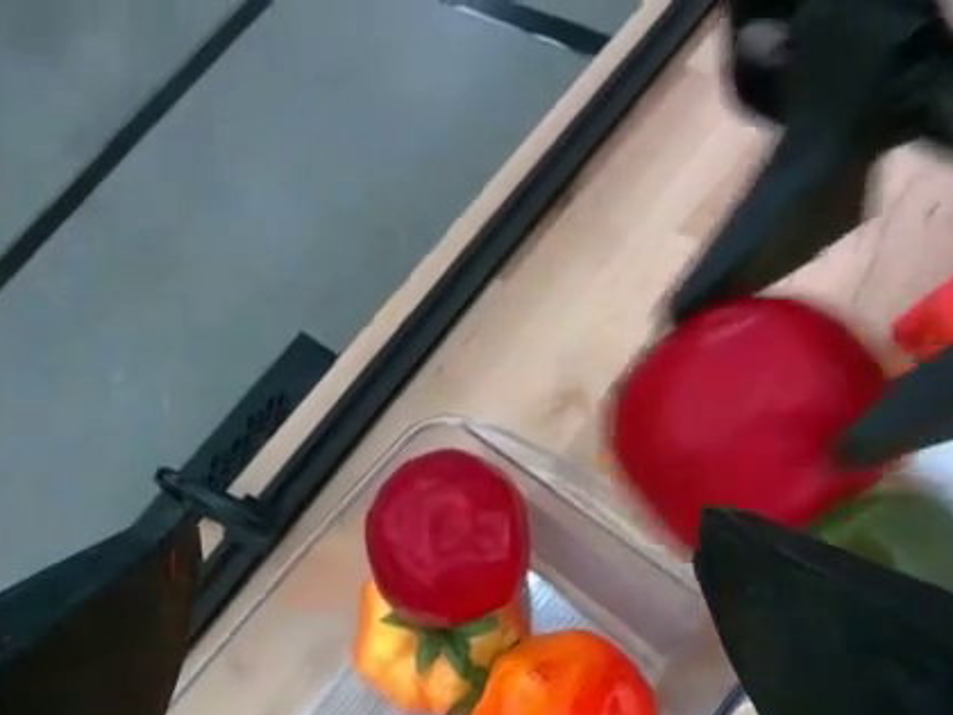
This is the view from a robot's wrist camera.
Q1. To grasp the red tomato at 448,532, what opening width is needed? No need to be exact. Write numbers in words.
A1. Six centimetres

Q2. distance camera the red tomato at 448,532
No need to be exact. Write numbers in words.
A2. Twenty-seven centimetres

